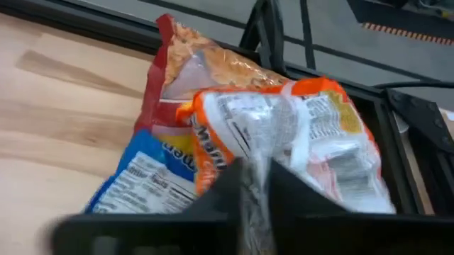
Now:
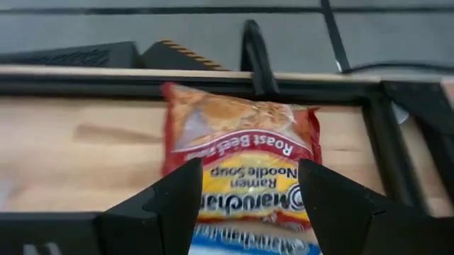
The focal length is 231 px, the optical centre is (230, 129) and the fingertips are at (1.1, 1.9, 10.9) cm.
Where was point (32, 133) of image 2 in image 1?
out of view
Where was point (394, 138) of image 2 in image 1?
[395, 144]
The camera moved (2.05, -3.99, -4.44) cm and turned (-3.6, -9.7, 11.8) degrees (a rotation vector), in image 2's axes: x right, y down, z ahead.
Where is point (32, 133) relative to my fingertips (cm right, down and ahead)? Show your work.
Match in image 1: out of view, so can't triangulate
Depth: about 24.6 cm
Right of the camera: about -21.4 cm
Down from the camera: about 0.5 cm
From the fingertips = (right, down, depth) - fingertips = (-21.4, 0.5, 24.6) - (1.1, 1.9, 10.9) = (-22.5, -1.4, 13.7) cm
Between the fingers? no
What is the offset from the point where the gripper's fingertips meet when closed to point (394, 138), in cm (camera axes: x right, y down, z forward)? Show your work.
Match in image 1: (395, 144)
Lens distortion: small
With the camera's turn undone = (395, 144) rotated by (3.6, 9.7, -11.8) degrees = (461, 87)
Disparity in x = 461 - 394 = 67 px
Pixels from centre = 461 - 230 = 231 px
Depth = (focal length * move right - pixels from centre * move ahead) / disparity = (231 * 2.05 - 231 * (-4.44)) / 67 = (473.55 - (-1025.64)) / 67 = 1499.19 / 67 = 22.4 cm
Right of the camera: about 16.1 cm
Down from the camera: about 0.9 cm
From the fingertips = (right, down, depth) - fingertips = (16.1, 0.9, 22.4) - (1.1, 1.9, 10.9) = (15.0, -1.0, 11.5) cm
Between the fingers? no
